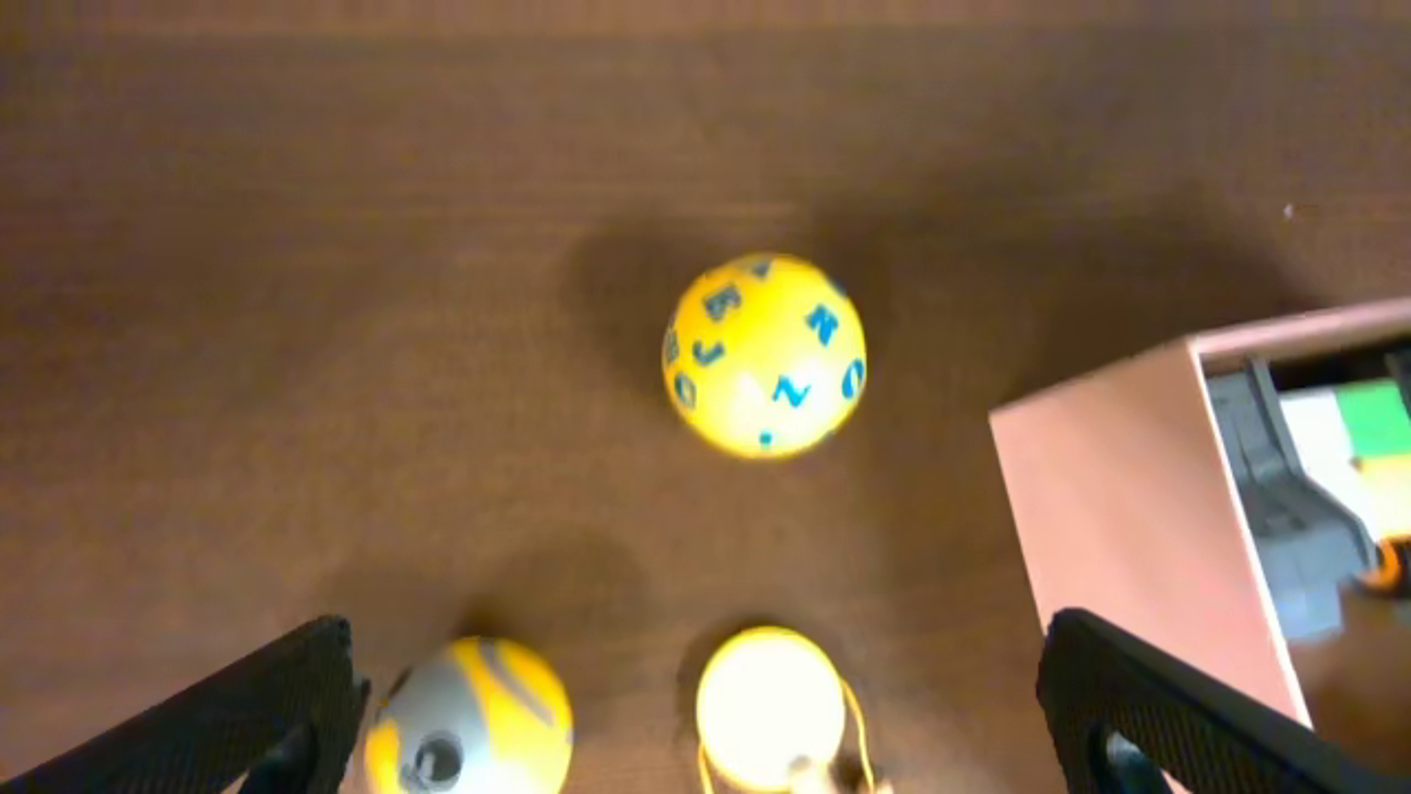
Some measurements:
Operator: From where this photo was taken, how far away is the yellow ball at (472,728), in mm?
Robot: around 192 mm
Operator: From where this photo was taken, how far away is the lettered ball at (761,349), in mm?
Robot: around 215 mm
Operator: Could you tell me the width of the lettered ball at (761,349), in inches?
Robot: around 2.6 in
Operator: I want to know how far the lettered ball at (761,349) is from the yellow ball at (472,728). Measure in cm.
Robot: around 13.3 cm
